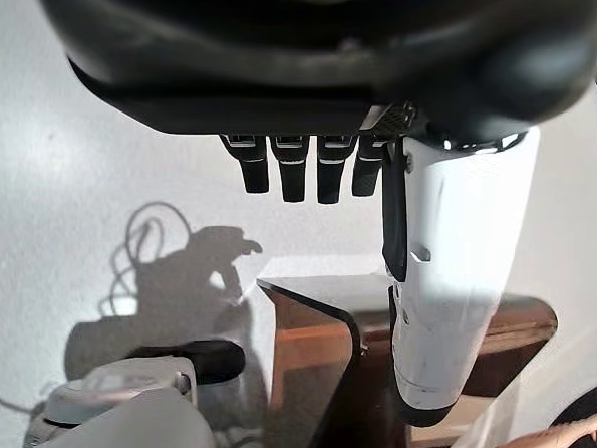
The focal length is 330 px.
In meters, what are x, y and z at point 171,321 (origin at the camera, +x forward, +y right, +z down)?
(0.540, -0.207, 0.159)

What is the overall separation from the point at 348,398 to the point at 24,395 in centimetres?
46.1

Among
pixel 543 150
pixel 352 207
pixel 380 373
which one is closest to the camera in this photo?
pixel 380 373

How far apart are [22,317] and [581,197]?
1.52 meters

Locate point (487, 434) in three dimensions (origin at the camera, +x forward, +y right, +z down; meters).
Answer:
(0.707, 0.422, 0.471)

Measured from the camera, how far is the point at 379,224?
744 millimetres

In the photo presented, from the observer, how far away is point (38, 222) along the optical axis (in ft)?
1.69

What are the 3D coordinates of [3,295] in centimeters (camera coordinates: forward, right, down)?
(47.9, -41.8, 10.2)

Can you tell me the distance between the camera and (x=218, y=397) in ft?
1.75

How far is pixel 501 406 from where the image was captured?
0.74 meters

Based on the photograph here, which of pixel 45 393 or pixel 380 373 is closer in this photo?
pixel 380 373

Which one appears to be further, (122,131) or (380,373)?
(122,131)

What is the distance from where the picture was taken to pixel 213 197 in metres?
0.62

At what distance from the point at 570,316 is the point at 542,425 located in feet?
1.07

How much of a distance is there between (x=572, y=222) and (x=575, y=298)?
256 millimetres

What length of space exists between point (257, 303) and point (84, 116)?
0.45m

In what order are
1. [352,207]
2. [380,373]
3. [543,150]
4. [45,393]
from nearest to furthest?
[380,373] → [45,393] → [352,207] → [543,150]

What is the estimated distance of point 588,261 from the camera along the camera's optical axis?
1000 mm

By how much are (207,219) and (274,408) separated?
351 millimetres

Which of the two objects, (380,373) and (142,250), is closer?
(380,373)

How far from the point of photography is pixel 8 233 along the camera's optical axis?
49.9cm

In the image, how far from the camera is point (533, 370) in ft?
2.64

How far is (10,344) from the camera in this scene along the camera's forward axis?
0.47 metres
